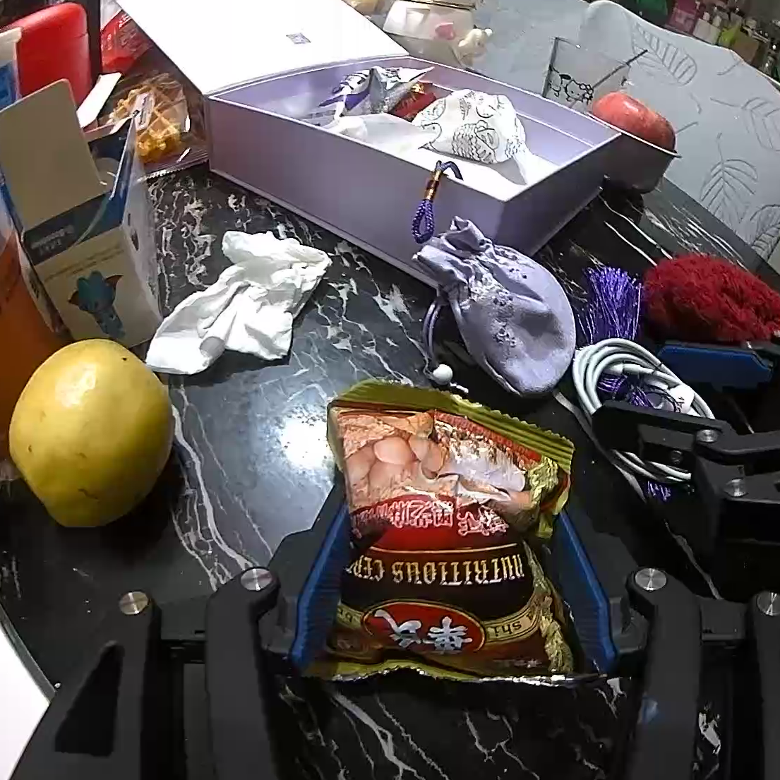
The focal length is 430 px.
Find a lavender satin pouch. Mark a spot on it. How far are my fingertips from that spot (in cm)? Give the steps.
Where the fingertips would meet: at (447, 495), depth ≈ 13.1 cm
Lavender satin pouch: at (511, 310), depth ≈ 15.3 cm
Ahead = object depth − fingertip depth = 15.3 − 13.1 = 2.2 cm
Right of the fingertips ≈ 2.3 cm
Down from the fingertips ≈ -6.0 cm
Straight-line distance = √(ahead² + right² + down²) = √(2.2² + 2.3² + (-6.0)²) = 6.8 cm
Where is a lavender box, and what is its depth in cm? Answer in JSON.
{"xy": [260, 39], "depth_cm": 24.0}
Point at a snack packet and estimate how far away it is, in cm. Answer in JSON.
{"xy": [452, 486], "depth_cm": 9.4}
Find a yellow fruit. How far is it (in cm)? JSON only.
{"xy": [91, 422], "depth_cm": 8.5}
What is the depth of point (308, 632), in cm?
6.6
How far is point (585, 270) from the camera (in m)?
0.245
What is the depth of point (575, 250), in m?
0.257
